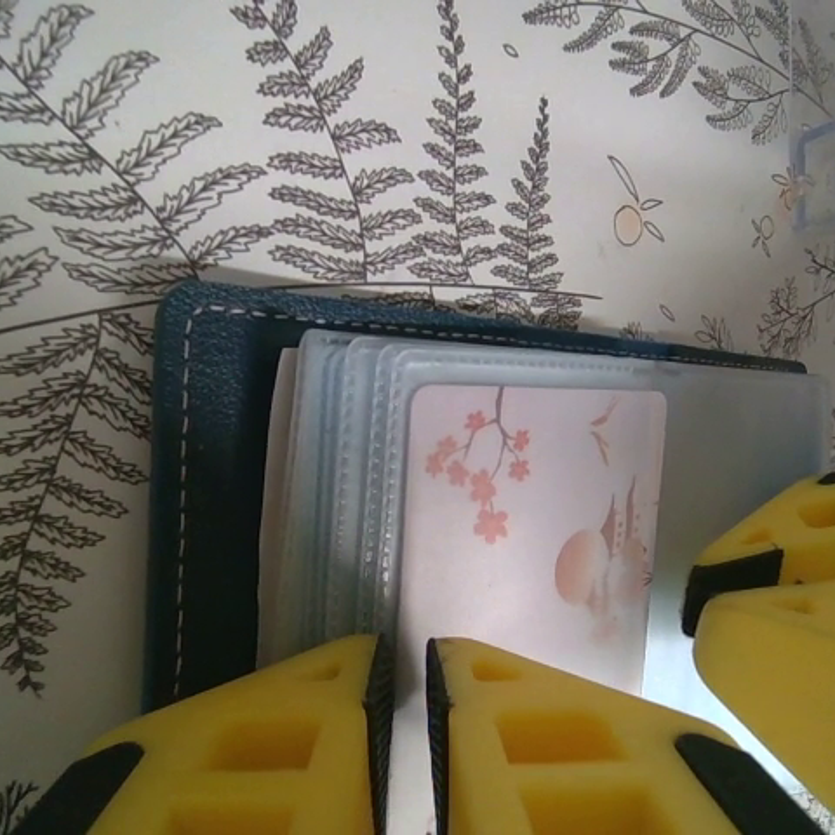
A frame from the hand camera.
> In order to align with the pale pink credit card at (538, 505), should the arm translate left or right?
I'm going with right.
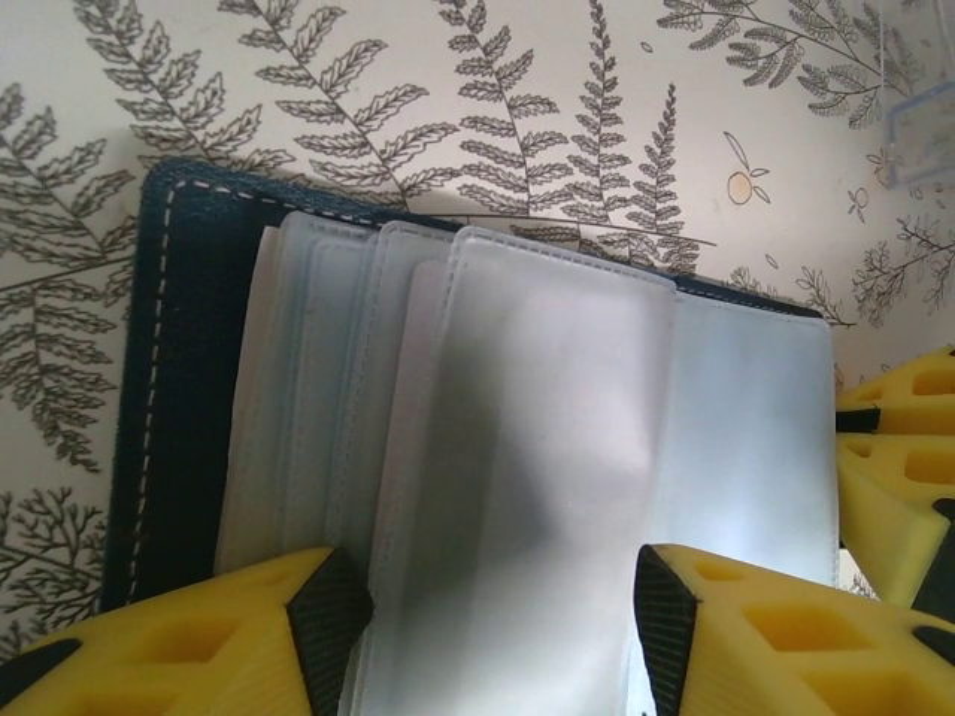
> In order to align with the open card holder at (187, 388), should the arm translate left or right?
I'm going with left.
